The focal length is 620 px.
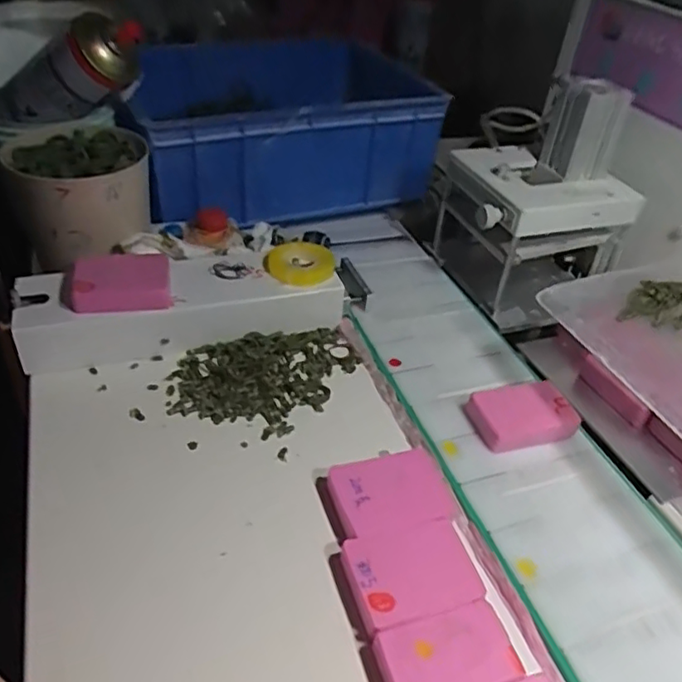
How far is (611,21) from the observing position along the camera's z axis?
590 millimetres

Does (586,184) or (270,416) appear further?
(586,184)

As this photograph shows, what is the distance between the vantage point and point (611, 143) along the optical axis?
55.8 centimetres

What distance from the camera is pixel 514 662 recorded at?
1.039 ft

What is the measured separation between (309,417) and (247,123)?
12.18 inches

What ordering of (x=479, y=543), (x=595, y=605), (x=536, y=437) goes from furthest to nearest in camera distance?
(x=536, y=437), (x=479, y=543), (x=595, y=605)

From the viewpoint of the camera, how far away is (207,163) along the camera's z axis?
2.008ft

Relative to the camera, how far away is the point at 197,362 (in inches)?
19.54

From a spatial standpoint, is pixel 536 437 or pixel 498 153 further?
pixel 498 153

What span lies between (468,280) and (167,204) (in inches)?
13.41

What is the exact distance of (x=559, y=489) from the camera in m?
0.420

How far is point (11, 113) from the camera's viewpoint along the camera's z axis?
57.3cm

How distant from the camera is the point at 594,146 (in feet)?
1.817

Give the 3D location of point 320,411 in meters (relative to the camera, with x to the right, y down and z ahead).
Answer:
(-0.015, 0.053, 0.467)

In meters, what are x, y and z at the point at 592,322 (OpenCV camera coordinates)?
(0.172, -0.013, 0.425)

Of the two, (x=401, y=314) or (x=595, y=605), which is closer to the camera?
(x=595, y=605)

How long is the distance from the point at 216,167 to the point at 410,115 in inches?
8.52

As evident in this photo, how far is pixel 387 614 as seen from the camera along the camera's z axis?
1.086 ft

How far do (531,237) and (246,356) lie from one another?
0.263 m

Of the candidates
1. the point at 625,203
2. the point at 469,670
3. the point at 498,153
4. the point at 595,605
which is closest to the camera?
the point at 469,670

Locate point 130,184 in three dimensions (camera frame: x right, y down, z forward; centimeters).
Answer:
(-16.9, -12.6, 49.9)

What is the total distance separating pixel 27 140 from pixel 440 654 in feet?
1.730

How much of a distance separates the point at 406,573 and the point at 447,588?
0.079 feet
